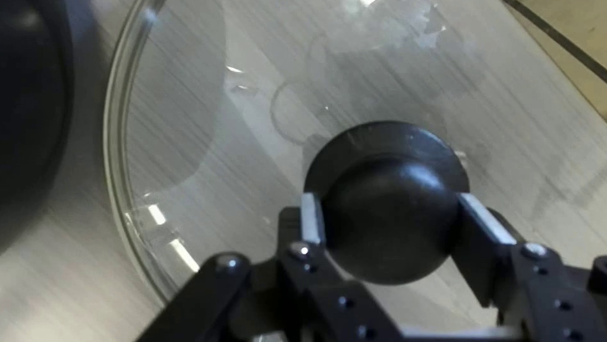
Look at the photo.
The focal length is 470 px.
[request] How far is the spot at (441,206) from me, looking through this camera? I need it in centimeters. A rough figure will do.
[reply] 15 cm
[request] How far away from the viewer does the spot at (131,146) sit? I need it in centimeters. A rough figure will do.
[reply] 22 cm
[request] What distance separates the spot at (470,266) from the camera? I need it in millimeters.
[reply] 152 mm
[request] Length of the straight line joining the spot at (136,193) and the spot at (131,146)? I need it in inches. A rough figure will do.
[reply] 1 in
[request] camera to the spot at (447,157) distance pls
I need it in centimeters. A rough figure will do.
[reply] 17 cm
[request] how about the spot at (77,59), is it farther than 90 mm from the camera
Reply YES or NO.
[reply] YES
